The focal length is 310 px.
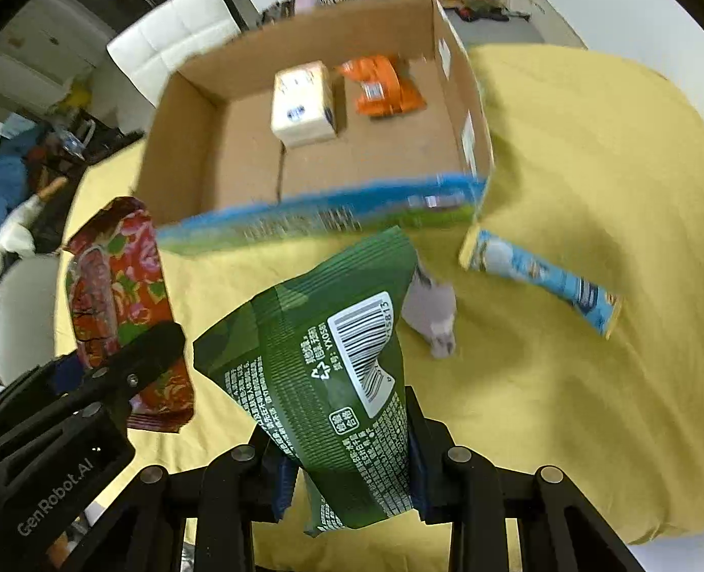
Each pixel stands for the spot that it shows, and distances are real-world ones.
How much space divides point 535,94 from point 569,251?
0.865ft

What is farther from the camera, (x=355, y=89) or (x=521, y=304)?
(x=355, y=89)

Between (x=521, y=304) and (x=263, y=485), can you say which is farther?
(x=521, y=304)

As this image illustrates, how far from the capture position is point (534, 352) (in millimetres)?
317

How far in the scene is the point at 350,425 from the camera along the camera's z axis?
7.9 centimetres

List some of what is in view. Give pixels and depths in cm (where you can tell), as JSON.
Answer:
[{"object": "long light-blue packet", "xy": [540, 278]}, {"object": "green packet", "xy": [322, 375], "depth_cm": 7.9}]

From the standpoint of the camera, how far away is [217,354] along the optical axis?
3.37 inches

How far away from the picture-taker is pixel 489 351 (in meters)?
0.323

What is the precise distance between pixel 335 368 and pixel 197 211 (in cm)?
39.0

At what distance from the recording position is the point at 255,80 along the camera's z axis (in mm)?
373

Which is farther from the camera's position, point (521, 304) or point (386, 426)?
point (521, 304)

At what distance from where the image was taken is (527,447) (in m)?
0.303

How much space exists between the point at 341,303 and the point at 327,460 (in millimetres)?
46

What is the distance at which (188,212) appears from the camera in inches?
14.54

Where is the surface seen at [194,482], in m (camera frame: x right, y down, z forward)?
(-0.042, 0.051, 0.063)

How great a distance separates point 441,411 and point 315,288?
0.974 feet

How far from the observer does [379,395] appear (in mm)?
83

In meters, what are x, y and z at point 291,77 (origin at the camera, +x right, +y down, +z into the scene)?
(-0.081, -0.288, 0.354)
